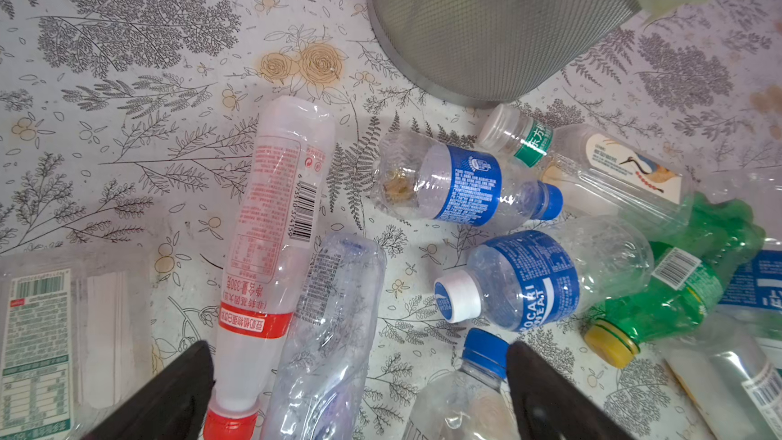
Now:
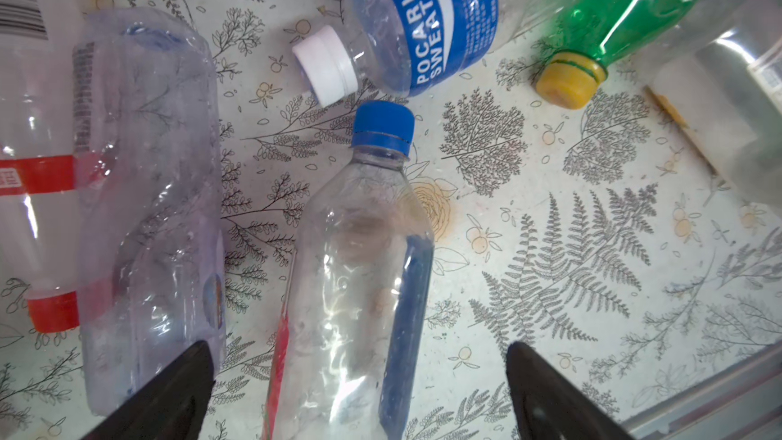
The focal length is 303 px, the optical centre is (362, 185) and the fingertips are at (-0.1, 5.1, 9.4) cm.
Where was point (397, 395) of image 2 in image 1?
out of view
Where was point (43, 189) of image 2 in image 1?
[269, 336]
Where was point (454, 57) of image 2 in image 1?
[546, 321]
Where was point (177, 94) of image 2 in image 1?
[366, 292]
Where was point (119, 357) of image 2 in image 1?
out of view
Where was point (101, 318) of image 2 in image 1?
out of view
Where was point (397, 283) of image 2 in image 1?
out of view
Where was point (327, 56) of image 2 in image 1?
[466, 294]
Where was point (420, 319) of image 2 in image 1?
out of view
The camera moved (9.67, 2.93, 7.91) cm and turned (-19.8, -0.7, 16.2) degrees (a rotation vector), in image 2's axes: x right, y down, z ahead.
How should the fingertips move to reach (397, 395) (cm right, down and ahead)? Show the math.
In image 1: out of view, so can't triangulate
Depth by eye ≈ 12.9 cm
Right of the camera ≈ 1.5 cm
Down from the camera ≈ 8.3 cm
Offset = (right, down, depth) − fingertips = (1.5, 8.3, 12.9) − (-0.1, 5.1, 9.4) = (1.6, 3.2, 3.5) cm
Would the fingertips close on that exact spot? no
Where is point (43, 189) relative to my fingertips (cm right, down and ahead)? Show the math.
In image 1: (269, 336)
Lens distortion: small
Without the rotation = (269, 336) rotated by (19.8, 0.7, -16.2) degrees = (310, 238)
Parallax in x = 310 − 43 = 267 px
Pixels from centre = 310 − 362 = -52 px
Depth = (focal length × move right − pixels from centre × move ahead) ÷ parallax = (303 × 9.67 − (-52) × 7.91) ÷ 267 = (2930.01 − (-411.32)) ÷ 267 = 3341.33 ÷ 267 = 12.5 cm
Right of the camera = (x − centre x) × depth ÷ focal length = (43 − 362) × 12.5 ÷ 303 = -13.2 cm
Down from the camera = (y − centre y) × depth ÷ focal length = (189 − 185) × 12.5 ÷ 303 = 0.2 cm
Offset = (right, down, depth) − fingertips = (-13.2, 0.2, 12.5) − (-0.1, 5.1, 9.4) = (-13.1, -4.9, 3.1) cm
Would the fingertips close on that exact spot? no
